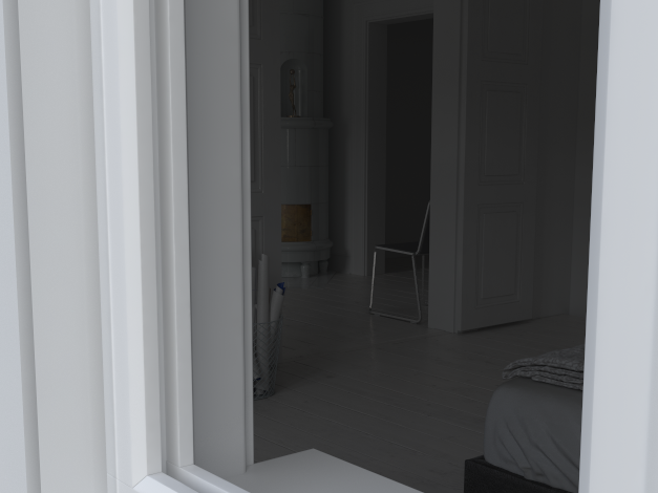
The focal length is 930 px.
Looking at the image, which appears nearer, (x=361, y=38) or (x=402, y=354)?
(x=402, y=354)

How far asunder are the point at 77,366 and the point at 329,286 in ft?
22.1

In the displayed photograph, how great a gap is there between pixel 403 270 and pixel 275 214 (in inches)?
158

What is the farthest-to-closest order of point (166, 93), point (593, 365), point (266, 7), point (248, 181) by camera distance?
point (266, 7) > point (248, 181) > point (166, 93) > point (593, 365)

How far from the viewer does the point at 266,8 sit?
4.45 meters

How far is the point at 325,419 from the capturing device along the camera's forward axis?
3795 millimetres

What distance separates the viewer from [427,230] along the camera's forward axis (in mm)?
5864

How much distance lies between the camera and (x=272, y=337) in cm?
421

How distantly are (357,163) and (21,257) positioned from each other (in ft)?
24.2

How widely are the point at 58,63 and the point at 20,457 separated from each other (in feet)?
2.34

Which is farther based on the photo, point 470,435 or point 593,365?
point 470,435

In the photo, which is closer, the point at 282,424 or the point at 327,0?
the point at 282,424

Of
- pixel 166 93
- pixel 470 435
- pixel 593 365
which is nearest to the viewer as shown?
pixel 593 365

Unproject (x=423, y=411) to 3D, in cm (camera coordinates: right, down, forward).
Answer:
(40, 70, 390)

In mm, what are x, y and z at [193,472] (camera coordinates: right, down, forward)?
(-97, 162, 664)

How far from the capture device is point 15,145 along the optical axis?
2.26ft

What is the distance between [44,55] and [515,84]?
520cm

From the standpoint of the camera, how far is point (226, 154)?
30.3 inches

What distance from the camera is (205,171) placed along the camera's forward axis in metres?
0.76

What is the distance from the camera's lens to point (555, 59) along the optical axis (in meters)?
5.94

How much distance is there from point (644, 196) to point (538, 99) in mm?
5637

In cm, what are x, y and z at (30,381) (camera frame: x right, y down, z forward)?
(-23, 10, 71)

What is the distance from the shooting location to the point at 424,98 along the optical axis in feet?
31.0
